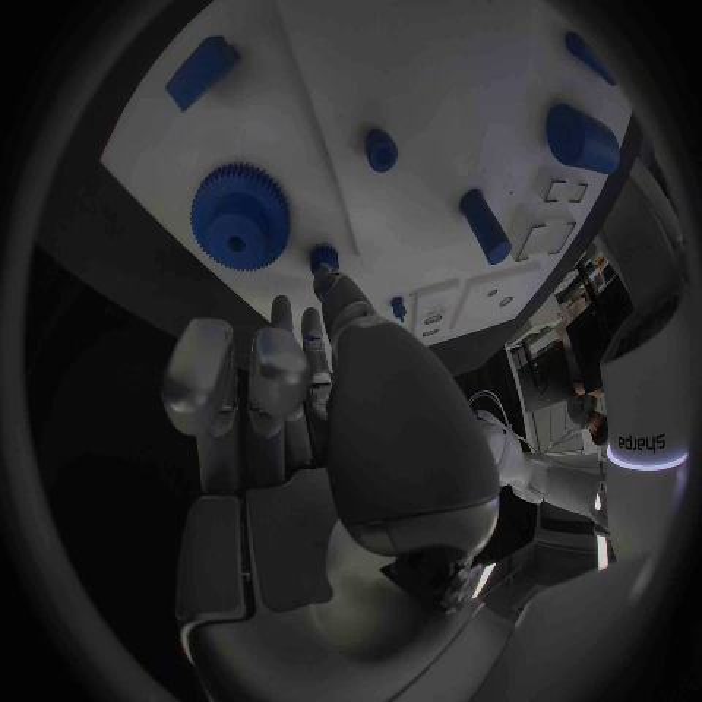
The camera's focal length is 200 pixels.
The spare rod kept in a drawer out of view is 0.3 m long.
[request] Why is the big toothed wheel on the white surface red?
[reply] It isn't red; the big toothed wheel is blue.
[request] Taking the spot at x=427, y=170 as the closer one, how much farther is the spot at x=442, y=331 in inches? Round it. Answer in a sentence.
[reply] The extra depth of the spot at x=442, y=331 over the spot at x=427, y=170 is 8 inches.
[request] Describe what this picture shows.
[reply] A grey robotic hand reaches toward a small blue gear on a white surface where other blue parts are laid out, with part of a white robot arm marked "sharpa" at the right.
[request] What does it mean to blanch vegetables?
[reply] Boil briefly, then cool in ice water.
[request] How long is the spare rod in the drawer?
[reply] The spare rod is 0.3 m long.
[request] Which is closer to where the photo was taken from, the spot at x=439, y=307 or the spot at x=407, y=163? Answer in a sentence.
[reply] When the spot at x=439, y=307 and the spot at x=407, y=163 are compared by distance to the camera, the closer is the spot at x=407, y=163.
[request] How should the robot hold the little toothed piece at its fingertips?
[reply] Gently, with a fingertip pinch.
